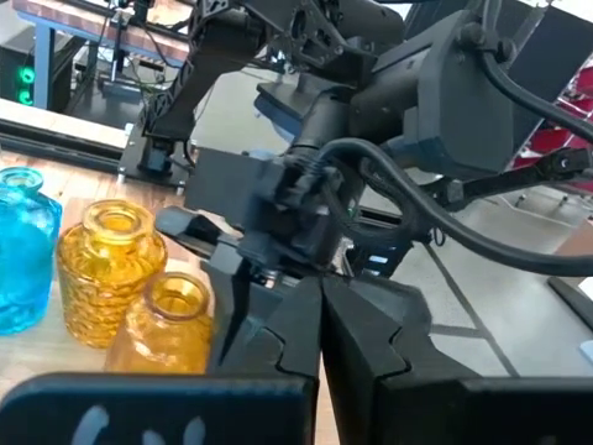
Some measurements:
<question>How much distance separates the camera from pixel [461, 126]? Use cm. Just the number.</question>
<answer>19.4</answer>
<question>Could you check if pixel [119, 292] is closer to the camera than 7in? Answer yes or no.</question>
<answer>No</answer>
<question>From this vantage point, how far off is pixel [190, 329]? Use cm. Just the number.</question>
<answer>22.7</answer>
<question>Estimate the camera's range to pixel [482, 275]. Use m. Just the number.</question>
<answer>2.833</answer>
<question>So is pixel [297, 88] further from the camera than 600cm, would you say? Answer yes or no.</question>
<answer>No</answer>
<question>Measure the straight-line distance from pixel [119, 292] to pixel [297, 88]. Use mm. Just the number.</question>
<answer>2602</answer>
